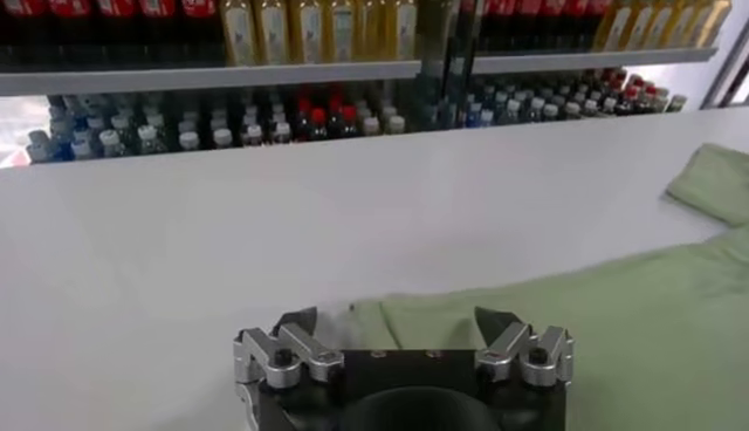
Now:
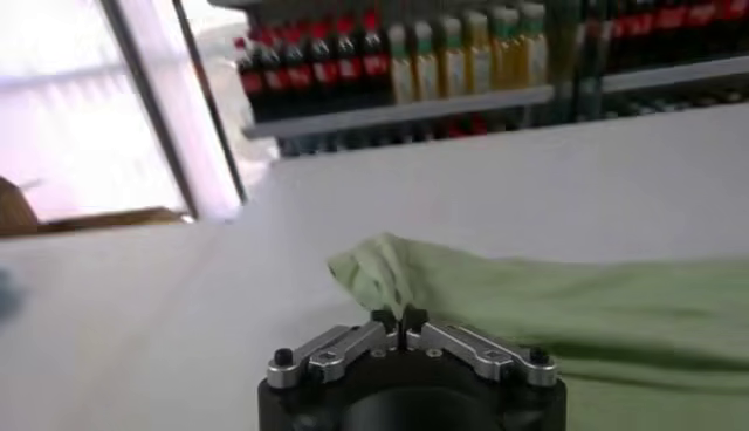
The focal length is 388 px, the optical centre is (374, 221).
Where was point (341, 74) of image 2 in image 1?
[143, 8]
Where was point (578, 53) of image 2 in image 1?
[452, 26]
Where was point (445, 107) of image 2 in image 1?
[297, 73]
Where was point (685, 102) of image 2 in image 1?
[530, 89]
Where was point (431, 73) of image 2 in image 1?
[278, 26]
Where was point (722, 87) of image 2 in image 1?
[556, 78]
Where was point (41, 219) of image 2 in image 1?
out of view
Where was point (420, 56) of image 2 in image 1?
[264, 2]
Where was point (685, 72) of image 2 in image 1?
[539, 61]
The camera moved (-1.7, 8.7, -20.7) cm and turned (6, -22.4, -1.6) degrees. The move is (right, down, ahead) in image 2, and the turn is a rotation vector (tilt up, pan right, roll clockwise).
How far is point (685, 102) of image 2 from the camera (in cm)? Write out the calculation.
In image 1: (530, 89)
Lens distortion: small
Without the rotation = (530, 89) rotated by (-6, 22.4, 1.6) degrees = (746, 110)
Shift in x = 746 - 685 = 61 px
Pixels from centre = 746 - 374 = 372 px
Depth = (focal length * move right - pixels from centre * move ahead) / shift = (388 * (-1.7) - 372 * (-20.7)) / 61 = (-659.6 - (-7700.4)) / 61 = 7040.8 / 61 = 115.4 cm
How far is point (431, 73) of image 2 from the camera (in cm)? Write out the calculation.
In image 1: (278, 26)
Lens distortion: small
Without the rotation = (278, 26) rotated by (-6, 22.4, 1.6) degrees = (438, 77)
Shift in x = 438 - 431 = 7 px, too small to triangulate
Depth ≈ 105.5 cm
